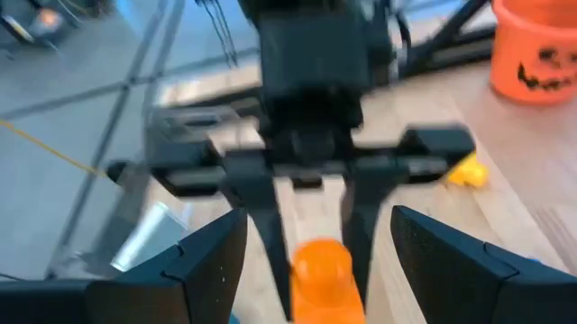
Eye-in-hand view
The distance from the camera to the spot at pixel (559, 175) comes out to 0.4 metres.
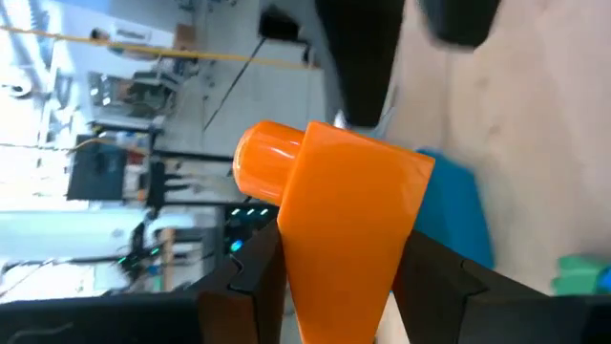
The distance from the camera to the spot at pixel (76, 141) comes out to 2.3 metres.
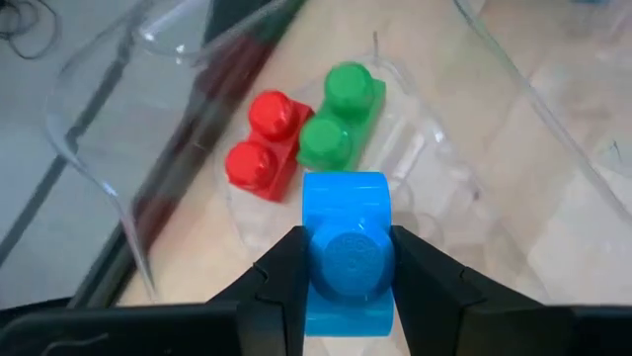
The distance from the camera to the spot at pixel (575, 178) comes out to 0.2 metres.
